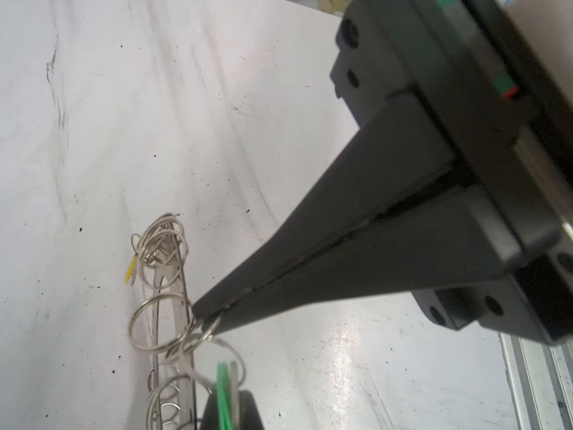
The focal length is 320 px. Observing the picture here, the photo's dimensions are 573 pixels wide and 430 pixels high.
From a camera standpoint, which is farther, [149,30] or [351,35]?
[149,30]

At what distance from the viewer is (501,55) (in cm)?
8.7

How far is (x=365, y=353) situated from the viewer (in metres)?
0.269

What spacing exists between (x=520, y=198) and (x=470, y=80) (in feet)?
0.089

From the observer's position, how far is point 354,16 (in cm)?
8.9

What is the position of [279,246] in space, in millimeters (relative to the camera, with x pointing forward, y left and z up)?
(89, 3, -8)

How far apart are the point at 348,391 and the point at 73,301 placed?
213 mm

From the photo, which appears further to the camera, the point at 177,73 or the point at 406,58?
the point at 177,73

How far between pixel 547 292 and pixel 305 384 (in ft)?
0.587

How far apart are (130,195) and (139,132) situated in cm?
7.4

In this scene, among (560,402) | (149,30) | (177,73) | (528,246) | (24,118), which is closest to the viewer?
(528,246)

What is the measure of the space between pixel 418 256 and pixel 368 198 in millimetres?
17

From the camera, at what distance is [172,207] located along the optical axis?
28.0 cm

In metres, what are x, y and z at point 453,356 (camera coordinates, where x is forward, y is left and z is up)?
(0.294, -0.134, -0.110)

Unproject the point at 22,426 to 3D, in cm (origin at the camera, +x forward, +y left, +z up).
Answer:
(16.9, 16.1, -12.1)

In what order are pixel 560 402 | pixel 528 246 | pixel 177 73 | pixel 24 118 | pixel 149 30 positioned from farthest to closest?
1. pixel 149 30
2. pixel 177 73
3. pixel 560 402
4. pixel 24 118
5. pixel 528 246

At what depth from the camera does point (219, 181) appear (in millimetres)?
310

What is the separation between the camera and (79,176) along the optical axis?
0.266 m

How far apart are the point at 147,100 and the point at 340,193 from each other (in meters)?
0.319

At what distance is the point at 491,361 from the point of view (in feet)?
0.993

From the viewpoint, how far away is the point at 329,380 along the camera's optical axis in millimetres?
248

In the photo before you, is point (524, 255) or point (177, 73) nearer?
point (524, 255)

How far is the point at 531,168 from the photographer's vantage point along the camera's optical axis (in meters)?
0.088
